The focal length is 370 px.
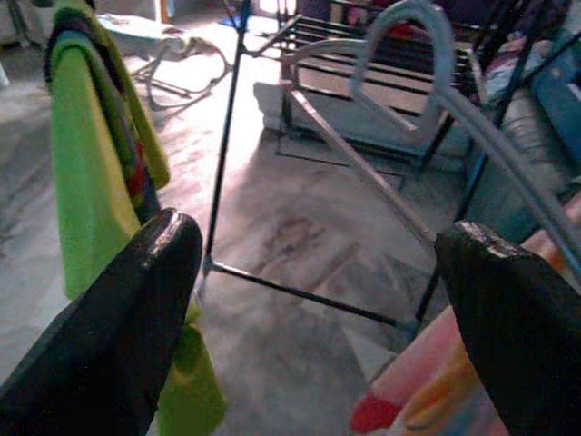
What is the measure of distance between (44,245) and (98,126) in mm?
876

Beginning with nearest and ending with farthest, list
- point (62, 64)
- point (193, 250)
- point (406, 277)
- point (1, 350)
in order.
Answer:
point (193, 250), point (62, 64), point (1, 350), point (406, 277)

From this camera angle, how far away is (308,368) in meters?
0.807

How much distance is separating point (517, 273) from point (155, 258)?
0.228 ft

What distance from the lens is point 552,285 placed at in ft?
0.217

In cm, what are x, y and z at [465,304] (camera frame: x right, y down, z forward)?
(4.2, 2.2, 8.8)

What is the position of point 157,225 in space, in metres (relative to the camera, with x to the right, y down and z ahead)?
(-0.032, 0.003, 0.087)

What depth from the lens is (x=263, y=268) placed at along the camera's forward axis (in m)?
0.995

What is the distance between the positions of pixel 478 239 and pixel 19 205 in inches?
50.62

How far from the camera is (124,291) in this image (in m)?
0.063

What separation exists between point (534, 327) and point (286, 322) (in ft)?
2.793

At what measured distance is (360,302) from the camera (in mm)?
939

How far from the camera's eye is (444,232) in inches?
3.94

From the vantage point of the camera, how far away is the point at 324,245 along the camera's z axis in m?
1.078

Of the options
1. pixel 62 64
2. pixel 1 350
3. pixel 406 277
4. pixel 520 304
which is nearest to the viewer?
pixel 520 304

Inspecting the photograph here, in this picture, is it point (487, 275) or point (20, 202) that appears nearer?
point (487, 275)

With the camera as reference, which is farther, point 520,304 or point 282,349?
point 282,349

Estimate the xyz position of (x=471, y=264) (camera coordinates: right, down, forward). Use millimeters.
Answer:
(41, 12, 84)

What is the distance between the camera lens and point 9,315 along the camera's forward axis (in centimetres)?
82.5

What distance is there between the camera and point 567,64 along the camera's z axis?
89.6cm

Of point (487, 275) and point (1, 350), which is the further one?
point (1, 350)

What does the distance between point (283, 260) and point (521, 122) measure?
0.707m

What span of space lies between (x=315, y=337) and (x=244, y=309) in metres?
0.182
